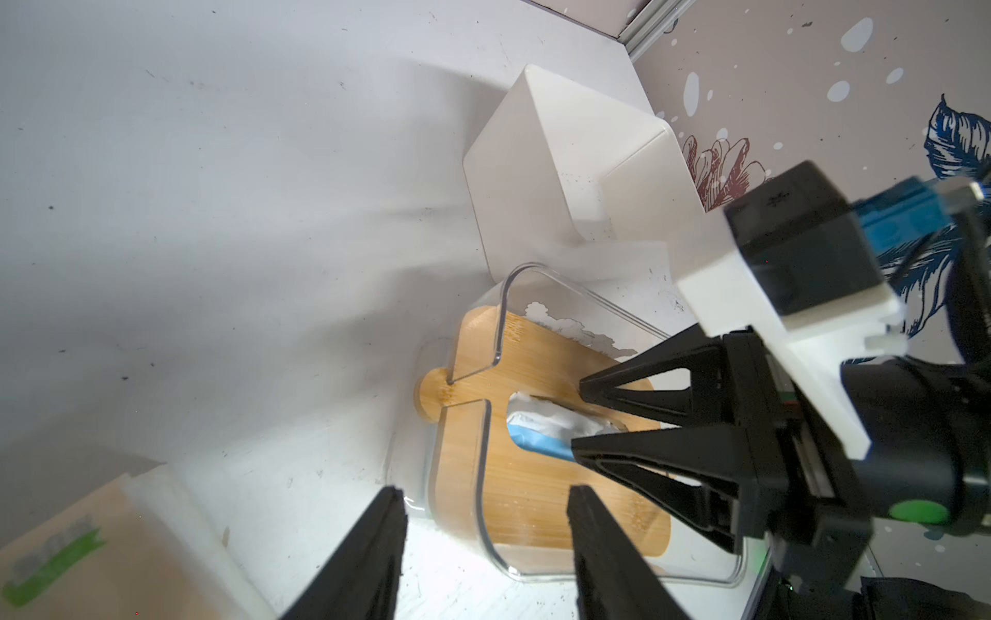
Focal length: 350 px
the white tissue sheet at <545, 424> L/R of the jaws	right
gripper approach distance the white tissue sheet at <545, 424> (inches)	3.1
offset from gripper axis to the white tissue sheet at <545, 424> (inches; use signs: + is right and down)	(1.2, 2.1)
